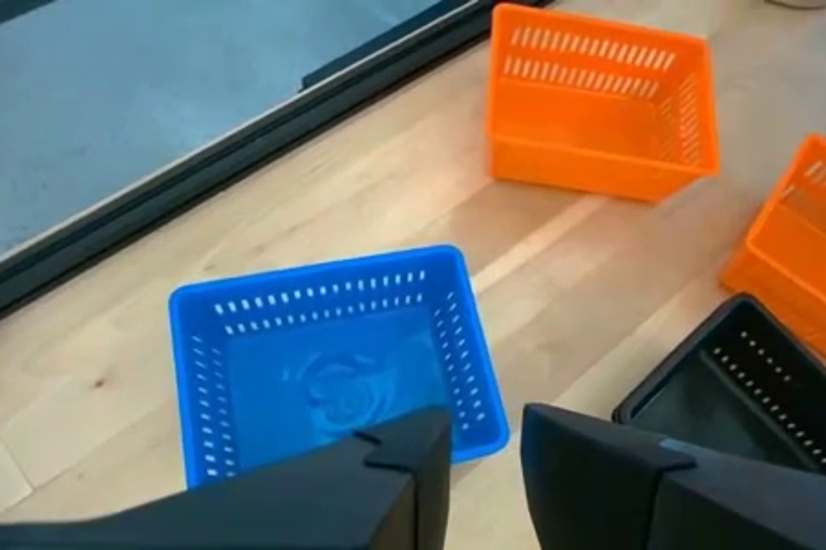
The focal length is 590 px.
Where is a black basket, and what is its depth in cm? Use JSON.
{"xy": [739, 395], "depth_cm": 39.0}
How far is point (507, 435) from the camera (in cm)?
31.0
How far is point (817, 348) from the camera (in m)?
0.418
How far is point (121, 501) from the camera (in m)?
0.321
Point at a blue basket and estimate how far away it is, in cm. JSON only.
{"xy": [328, 346], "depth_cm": 36.7}
